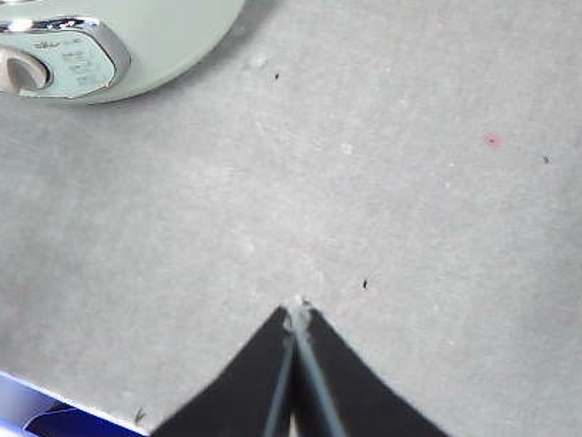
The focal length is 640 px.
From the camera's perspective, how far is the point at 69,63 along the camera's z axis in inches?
15.10

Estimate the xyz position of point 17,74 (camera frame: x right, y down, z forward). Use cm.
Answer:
(-16.3, -8.6, 38.5)

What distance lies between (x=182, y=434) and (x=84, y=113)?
0.43m

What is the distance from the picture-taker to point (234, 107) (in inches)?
18.19

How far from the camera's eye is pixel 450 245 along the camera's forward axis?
41.9 centimetres

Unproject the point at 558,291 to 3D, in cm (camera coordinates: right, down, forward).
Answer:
(16.9, 4.6, 40.5)

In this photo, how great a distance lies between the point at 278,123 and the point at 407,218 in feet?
0.38

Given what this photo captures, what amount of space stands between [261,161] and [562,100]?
214mm

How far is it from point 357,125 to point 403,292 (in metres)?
0.12

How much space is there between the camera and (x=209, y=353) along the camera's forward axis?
413 mm

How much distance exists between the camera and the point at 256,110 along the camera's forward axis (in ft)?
1.51

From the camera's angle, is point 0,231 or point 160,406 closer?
point 160,406

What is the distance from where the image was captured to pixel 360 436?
0.269 feet

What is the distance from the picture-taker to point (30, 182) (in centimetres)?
45.7

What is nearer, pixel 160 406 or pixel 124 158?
pixel 160 406

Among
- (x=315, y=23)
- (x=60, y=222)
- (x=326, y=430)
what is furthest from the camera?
(x=315, y=23)

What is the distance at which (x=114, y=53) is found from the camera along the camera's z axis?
0.39 m

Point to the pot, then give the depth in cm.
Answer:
[162, 16], 38.6 cm
